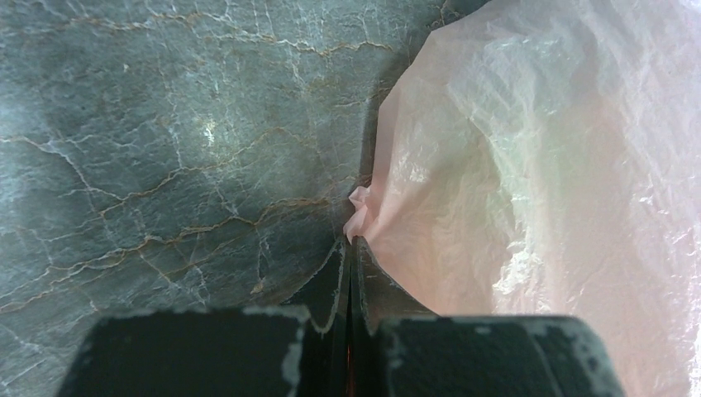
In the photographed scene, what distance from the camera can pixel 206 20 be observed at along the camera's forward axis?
9.7 centimetres

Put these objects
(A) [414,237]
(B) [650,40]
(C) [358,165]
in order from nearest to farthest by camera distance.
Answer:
(C) [358,165] < (A) [414,237] < (B) [650,40]

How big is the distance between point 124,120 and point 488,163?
15.2 cm

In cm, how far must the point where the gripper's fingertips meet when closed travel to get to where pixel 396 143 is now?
4.6

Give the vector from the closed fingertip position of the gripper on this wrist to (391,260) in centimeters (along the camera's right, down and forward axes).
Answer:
(1.8, 0.9, 1.5)

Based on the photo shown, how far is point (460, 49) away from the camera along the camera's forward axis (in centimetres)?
16.3

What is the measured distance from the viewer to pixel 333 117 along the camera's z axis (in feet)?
0.44

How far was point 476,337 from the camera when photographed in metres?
0.03

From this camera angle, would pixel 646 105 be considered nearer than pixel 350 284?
No

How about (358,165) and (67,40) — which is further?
(358,165)

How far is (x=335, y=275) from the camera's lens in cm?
10.1

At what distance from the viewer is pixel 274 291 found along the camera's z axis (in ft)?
0.45

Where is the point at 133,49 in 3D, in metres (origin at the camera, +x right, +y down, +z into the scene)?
(-0.056, -0.038, 0.089)

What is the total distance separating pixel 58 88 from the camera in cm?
8.2

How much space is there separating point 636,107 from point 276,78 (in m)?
0.23

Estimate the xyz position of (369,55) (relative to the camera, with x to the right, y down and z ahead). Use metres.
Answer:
(0.005, -0.054, 0.135)

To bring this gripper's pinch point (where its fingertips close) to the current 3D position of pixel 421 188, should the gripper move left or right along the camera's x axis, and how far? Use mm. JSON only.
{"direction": "right", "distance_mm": 32}

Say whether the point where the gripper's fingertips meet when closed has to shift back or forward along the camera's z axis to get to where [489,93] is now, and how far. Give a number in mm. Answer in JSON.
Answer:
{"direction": "forward", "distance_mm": 26}

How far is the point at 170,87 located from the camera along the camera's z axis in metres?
0.10

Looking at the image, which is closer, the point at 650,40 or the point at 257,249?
the point at 257,249

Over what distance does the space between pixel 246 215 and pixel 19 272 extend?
58 millimetres

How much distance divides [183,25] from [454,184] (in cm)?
12.9

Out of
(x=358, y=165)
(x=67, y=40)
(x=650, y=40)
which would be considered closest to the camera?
(x=67, y=40)

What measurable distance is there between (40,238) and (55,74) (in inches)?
1.58

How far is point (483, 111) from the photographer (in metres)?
0.17

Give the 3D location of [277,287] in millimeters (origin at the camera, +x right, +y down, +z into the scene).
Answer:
(-31, 34, 139)

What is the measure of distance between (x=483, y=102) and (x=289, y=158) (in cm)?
10.3
